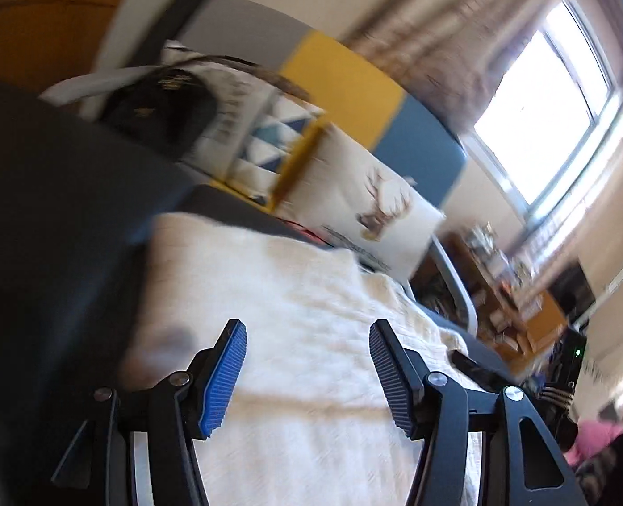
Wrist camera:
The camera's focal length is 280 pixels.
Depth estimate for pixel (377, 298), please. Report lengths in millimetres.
358 mm.

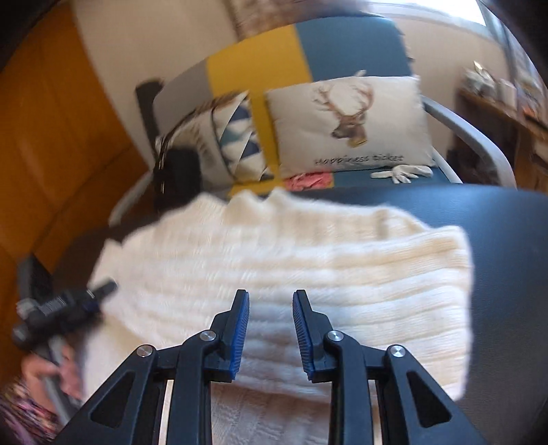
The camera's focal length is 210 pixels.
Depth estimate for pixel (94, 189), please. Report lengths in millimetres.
920 mm.

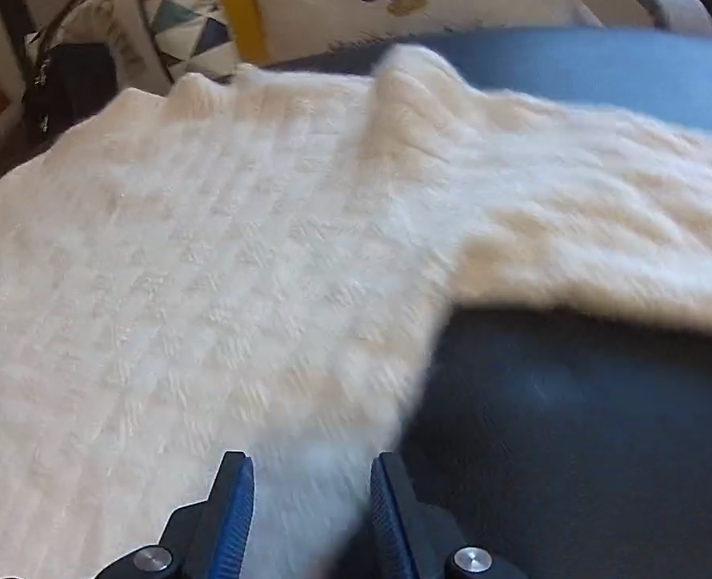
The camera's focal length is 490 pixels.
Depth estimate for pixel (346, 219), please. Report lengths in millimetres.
226 mm.

